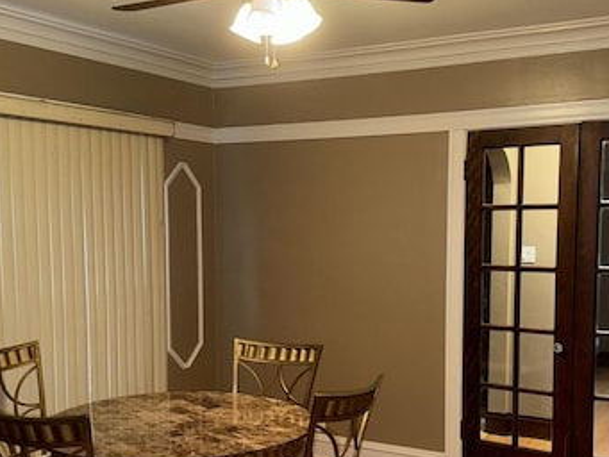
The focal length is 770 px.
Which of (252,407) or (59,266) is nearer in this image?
(252,407)

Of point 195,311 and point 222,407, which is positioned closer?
point 222,407

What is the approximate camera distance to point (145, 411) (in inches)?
123

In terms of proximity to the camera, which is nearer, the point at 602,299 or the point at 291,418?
the point at 291,418

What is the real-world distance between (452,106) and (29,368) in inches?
106

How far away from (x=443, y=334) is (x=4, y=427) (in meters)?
2.76

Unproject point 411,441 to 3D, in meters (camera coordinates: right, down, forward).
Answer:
(0.65, 1.30, 4.54)

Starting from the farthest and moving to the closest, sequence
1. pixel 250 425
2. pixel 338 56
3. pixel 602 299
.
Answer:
pixel 338 56 > pixel 602 299 > pixel 250 425

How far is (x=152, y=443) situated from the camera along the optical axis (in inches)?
103

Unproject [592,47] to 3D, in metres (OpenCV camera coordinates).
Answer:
(1.48, -0.93, 3.99)

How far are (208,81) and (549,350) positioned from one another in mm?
2788

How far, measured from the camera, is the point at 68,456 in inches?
96.2

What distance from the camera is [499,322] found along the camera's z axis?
429cm

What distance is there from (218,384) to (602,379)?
254cm

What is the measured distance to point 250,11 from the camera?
8.26ft

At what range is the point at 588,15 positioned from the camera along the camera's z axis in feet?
12.5

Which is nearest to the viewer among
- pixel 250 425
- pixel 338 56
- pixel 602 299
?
pixel 250 425

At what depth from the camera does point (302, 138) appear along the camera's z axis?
4.92 metres

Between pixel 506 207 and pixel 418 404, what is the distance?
4.19ft

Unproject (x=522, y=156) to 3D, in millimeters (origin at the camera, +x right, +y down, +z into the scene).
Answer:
(1193, -391, 4203)

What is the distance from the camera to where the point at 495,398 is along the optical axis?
4.32 metres

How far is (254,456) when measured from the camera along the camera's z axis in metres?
2.54

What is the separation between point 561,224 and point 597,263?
277 millimetres
